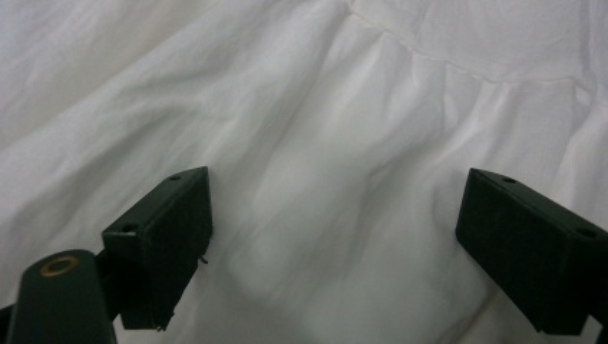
Operator: Is it the case that the spot at pixel x=146, y=207 lies farther from the camera than the spot at pixel x=422, y=123?
Robot: No
Operator: Guess how far the spot at pixel x=309, y=149 is from the lens. In cm, please.
Robot: 13.8cm
Operator: Work out how far the spot at pixel x=450, y=324 is from the camera's viewpoint. In cm, please.
Robot: 12.2cm
Operator: Depth of the cloth seen at x=323, y=101 from the viewer? In cm, please.
Robot: 14.4cm
Operator: Could you estimate how far the spot at pixel x=406, y=154 is from the camera? In cm, please.
Robot: 13.8cm
